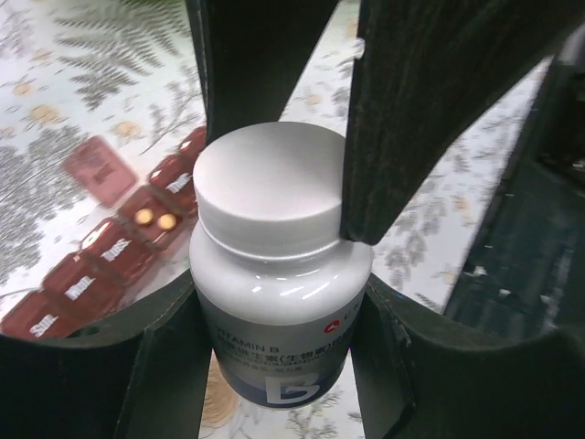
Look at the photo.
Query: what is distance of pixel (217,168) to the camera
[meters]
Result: 0.083 m
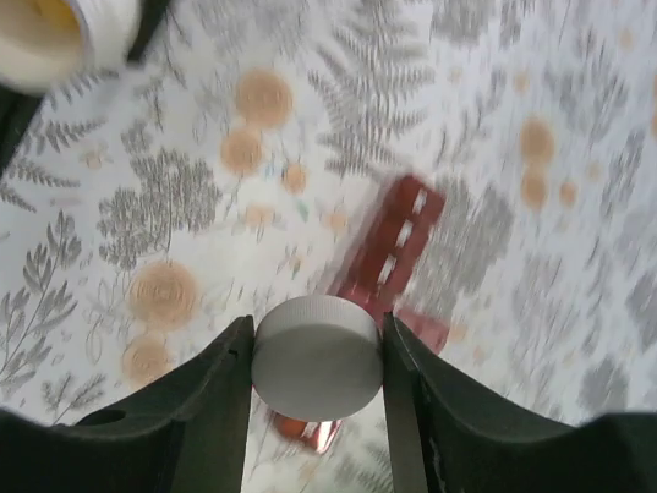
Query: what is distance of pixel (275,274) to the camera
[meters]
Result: 0.325 m
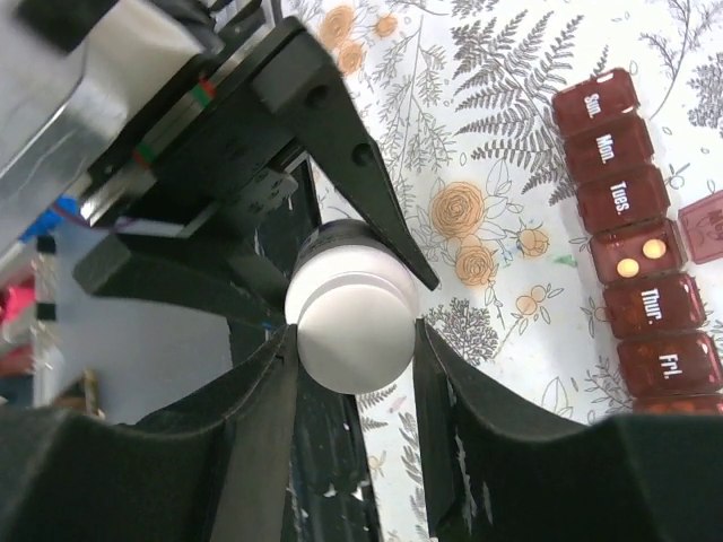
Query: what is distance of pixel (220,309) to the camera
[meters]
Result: 0.171 m
